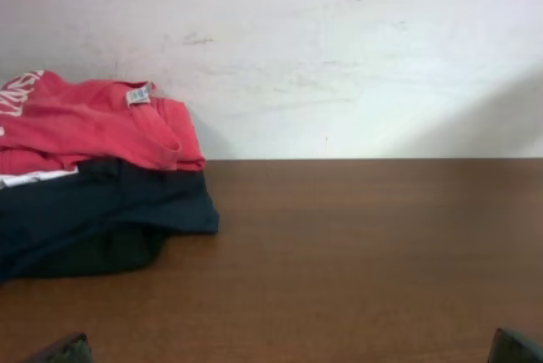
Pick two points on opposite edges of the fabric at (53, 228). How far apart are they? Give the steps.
Real size ≈ 8.8 cm
Endpoints: (48, 181), (58, 275)
Size in the image = √((58 - 48)² + (275 - 181)²) = 95 px
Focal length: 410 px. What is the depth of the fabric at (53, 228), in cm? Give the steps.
Depth = focal length × real size / size in the image = 410 × 8.8 / 95 = 38.0 cm
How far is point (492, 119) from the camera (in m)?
0.646
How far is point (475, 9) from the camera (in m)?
0.560
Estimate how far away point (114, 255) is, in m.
0.365
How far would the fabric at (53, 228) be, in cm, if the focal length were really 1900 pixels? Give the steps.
Depth = focal length × real size / size in the image = 1900 × 8.8 / 95 = 176.0 cm
